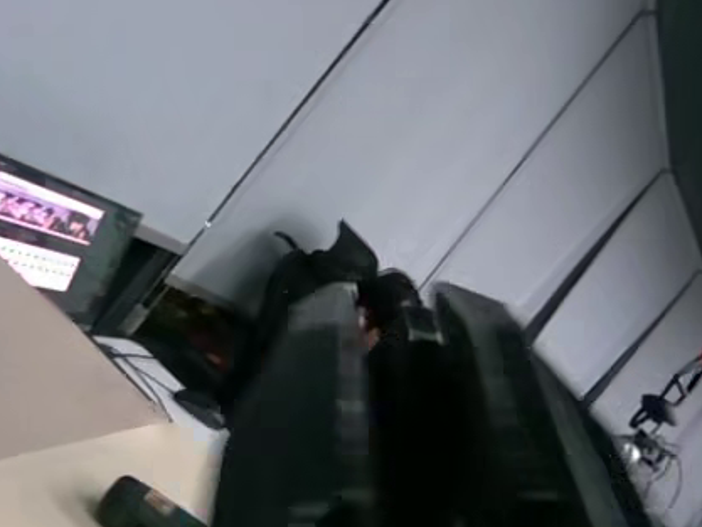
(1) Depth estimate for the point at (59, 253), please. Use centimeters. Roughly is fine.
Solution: 97 cm
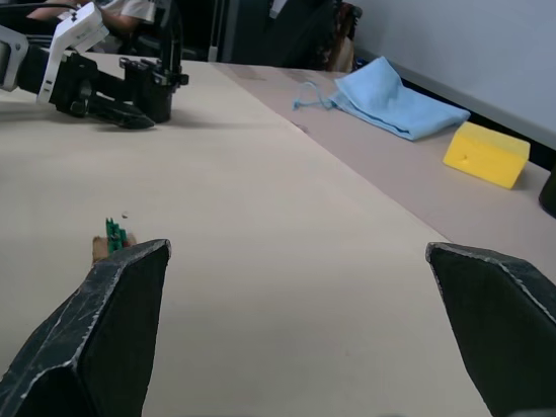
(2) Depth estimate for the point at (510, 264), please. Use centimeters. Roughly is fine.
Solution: 7 cm
